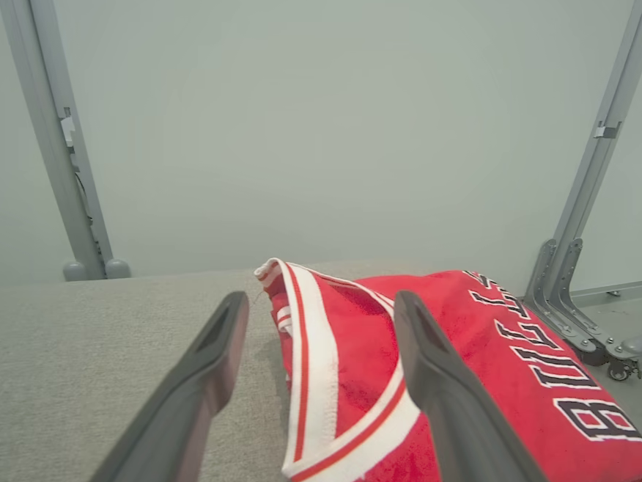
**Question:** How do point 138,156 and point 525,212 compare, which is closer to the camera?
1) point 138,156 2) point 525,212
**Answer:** 1) point 138,156

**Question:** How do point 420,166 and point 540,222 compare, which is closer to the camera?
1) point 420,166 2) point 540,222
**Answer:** 1) point 420,166

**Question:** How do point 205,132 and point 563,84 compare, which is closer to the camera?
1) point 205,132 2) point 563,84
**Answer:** 1) point 205,132

